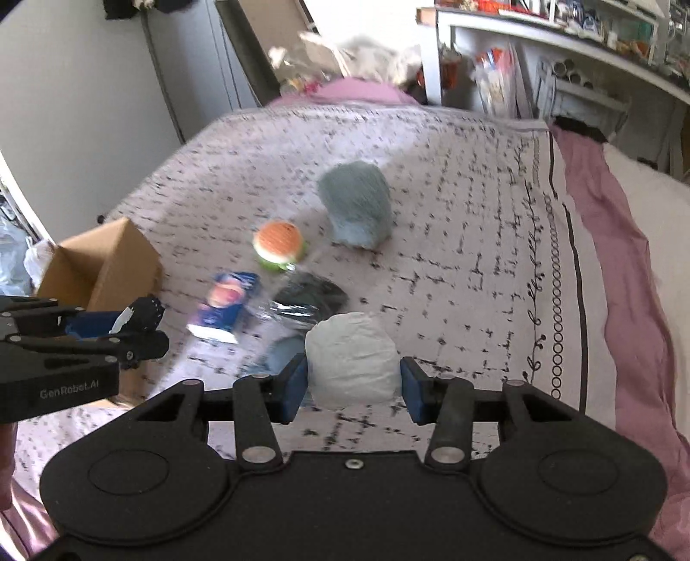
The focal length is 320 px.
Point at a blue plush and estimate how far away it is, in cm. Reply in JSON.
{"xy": [353, 191], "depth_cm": 30.1}
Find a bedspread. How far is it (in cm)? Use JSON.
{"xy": [485, 285], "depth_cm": 29.6}
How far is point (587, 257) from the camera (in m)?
0.310
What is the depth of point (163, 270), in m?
0.372
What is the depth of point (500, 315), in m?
0.275
